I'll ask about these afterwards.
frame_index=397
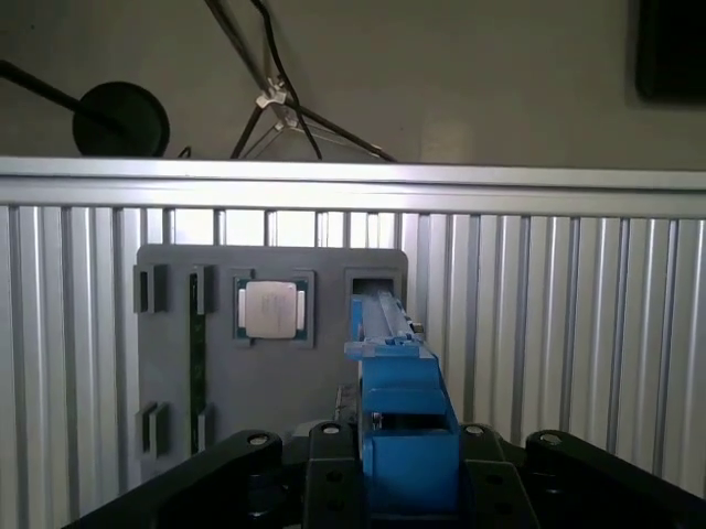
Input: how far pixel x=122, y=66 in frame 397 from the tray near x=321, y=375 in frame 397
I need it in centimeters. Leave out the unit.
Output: 117.1
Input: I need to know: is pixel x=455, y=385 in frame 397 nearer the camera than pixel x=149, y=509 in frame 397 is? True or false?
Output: False
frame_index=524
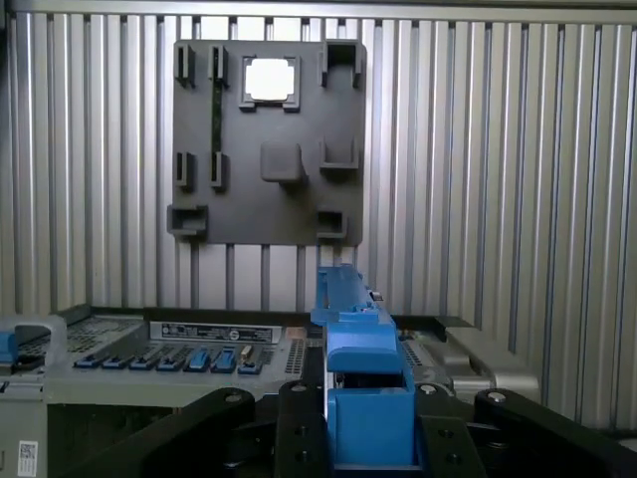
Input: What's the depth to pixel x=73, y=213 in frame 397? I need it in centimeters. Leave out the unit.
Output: 33.2
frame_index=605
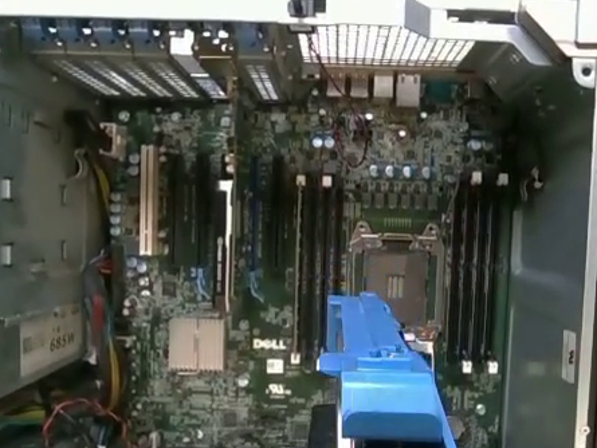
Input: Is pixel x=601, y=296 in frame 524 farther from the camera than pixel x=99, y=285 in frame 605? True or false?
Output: True
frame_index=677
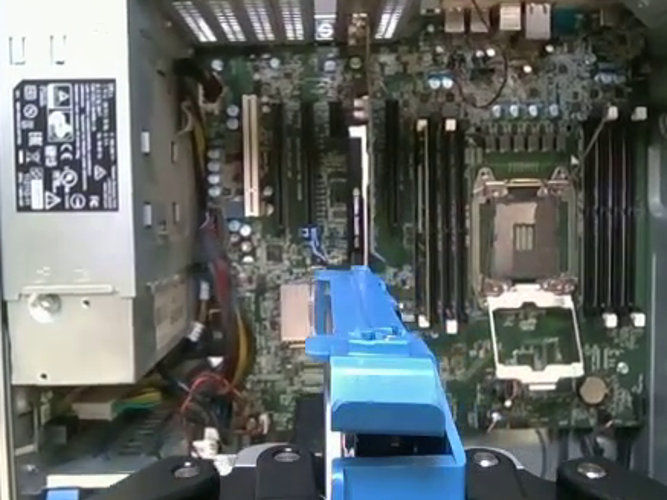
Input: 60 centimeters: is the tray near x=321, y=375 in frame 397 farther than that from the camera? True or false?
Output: False
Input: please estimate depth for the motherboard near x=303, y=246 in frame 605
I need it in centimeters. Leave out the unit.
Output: 42.0
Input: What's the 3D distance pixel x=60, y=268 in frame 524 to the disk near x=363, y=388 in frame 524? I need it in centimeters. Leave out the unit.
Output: 45.2
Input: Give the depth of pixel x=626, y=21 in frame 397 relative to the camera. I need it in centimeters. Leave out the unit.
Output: 114.4
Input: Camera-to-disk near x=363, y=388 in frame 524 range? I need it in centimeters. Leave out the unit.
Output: 9.7
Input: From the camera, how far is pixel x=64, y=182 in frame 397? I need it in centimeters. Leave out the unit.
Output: 33.2
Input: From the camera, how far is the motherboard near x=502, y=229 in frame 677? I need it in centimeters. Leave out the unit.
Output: 43.8
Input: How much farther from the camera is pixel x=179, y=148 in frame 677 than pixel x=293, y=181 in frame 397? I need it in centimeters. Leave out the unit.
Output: 5.3
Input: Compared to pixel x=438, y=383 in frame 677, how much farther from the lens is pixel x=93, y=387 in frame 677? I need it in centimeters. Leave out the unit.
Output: 26.5
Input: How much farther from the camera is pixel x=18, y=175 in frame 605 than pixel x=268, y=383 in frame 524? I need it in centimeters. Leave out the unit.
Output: 5.5
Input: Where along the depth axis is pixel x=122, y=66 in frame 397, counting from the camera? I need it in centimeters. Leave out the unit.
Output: 113.7
